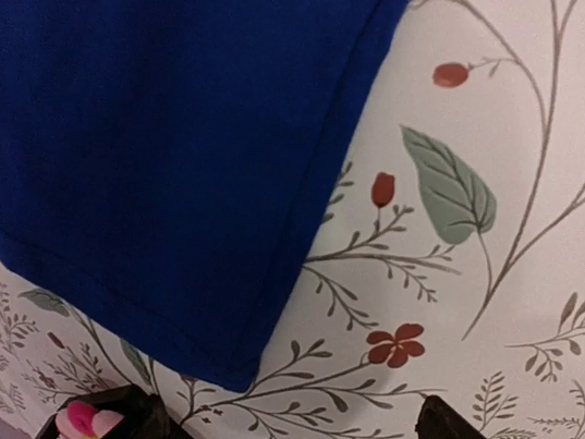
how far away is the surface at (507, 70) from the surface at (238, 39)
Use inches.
2.4 in
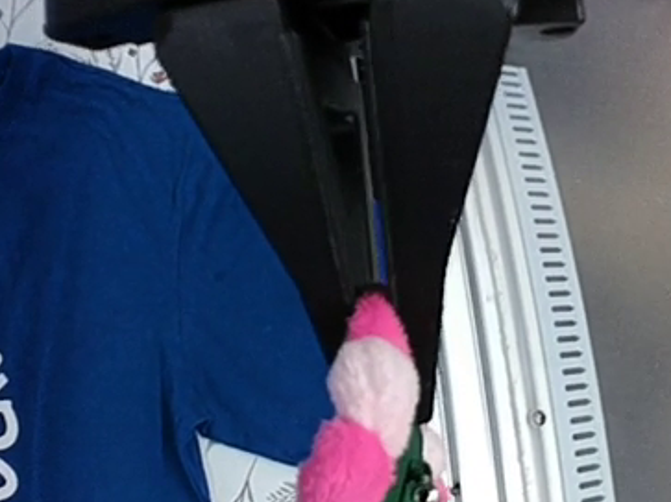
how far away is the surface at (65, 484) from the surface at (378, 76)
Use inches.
12.7 in
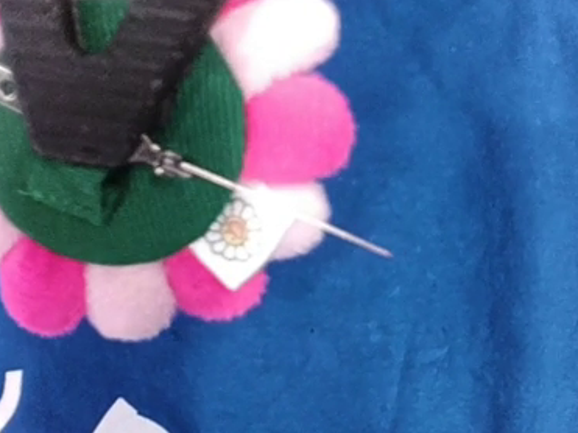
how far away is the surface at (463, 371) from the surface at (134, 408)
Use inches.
3.1 in
